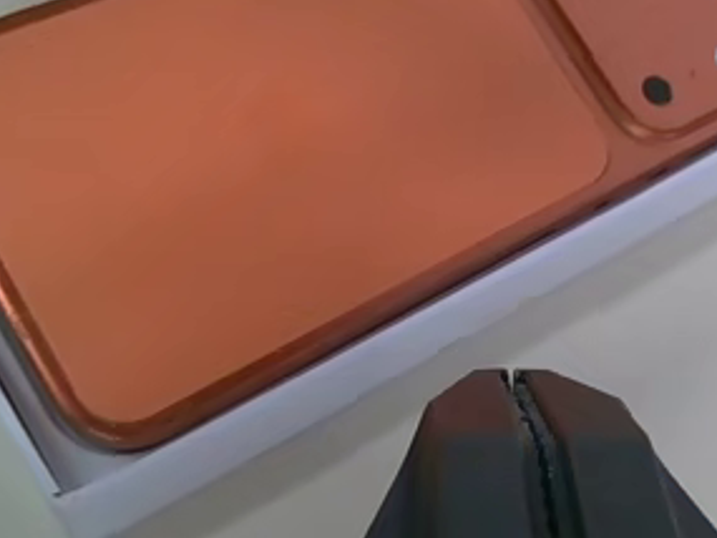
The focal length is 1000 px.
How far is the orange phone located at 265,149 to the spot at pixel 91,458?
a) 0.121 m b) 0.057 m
b
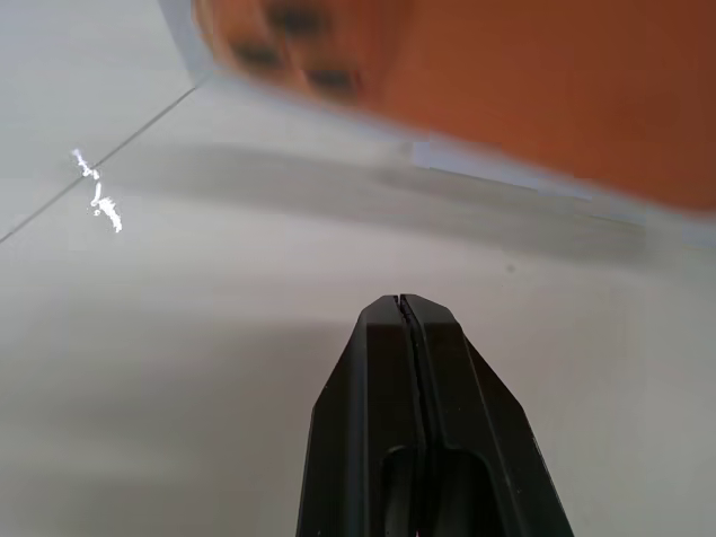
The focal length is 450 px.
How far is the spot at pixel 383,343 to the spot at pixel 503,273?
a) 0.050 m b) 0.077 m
b
